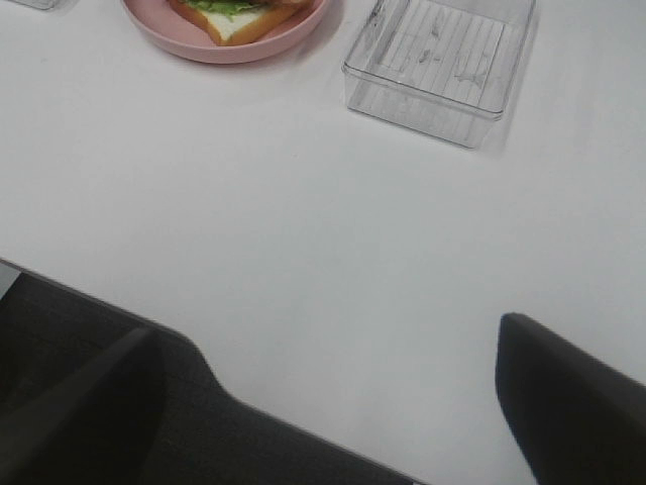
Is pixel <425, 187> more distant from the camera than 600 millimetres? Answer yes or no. no
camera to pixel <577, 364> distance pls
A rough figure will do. ~93 millimetres
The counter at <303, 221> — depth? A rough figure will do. ~387 millimetres
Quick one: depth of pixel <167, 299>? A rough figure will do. ~353 millimetres
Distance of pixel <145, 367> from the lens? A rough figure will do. ~107 millimetres
